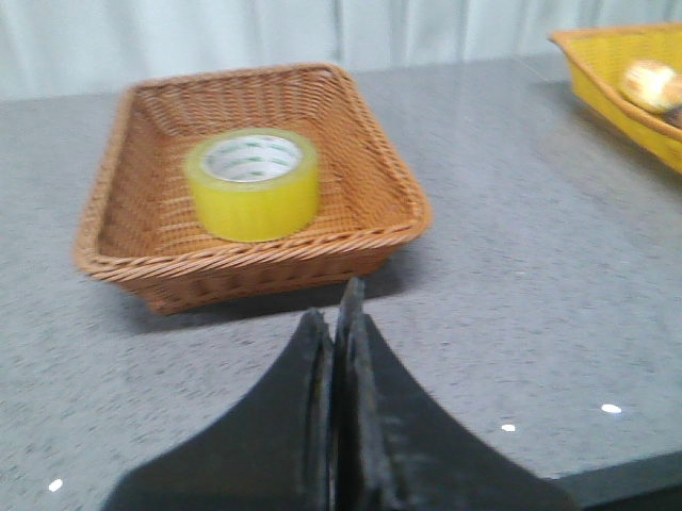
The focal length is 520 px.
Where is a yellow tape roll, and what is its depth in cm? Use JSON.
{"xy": [245, 185], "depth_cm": 40.3}
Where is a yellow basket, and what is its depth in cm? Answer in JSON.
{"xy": [600, 53], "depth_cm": 66.7}
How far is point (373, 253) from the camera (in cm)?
36.2
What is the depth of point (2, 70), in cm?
70.3
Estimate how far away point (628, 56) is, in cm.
67.8
